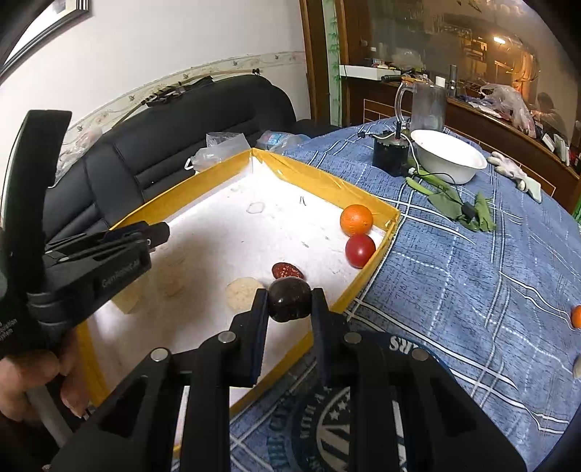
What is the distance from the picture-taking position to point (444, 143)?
320 mm

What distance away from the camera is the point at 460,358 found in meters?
0.127

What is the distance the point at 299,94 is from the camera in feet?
4.170

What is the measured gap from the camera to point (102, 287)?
2.89 inches

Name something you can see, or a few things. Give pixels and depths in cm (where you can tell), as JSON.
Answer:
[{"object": "white bowl", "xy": [449, 155]}, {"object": "blue-checked desk", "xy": [472, 291], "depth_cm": 16.6}, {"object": "dark red date", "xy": [287, 271]}, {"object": "red fruit", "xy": [360, 250], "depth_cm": 19.4}, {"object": "dark round fruit", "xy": [289, 300], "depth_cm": 11.0}]

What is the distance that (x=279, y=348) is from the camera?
0.157 meters

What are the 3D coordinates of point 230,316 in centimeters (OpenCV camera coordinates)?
(-4.9, 6.5, 17.7)

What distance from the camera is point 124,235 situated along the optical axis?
0.150 meters

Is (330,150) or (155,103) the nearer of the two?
(330,150)

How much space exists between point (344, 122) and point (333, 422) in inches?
50.61

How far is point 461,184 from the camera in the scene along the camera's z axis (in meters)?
0.285

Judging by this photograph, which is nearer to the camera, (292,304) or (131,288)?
(292,304)

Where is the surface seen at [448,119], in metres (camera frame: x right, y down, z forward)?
(0.609, -0.456, 0.589)

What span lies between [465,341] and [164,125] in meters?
1.046

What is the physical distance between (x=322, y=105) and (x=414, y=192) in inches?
47.41

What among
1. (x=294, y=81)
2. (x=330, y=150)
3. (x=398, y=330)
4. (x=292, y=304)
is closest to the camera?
(x=292, y=304)

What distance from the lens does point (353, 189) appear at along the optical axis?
233mm

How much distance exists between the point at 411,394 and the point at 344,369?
25 millimetres
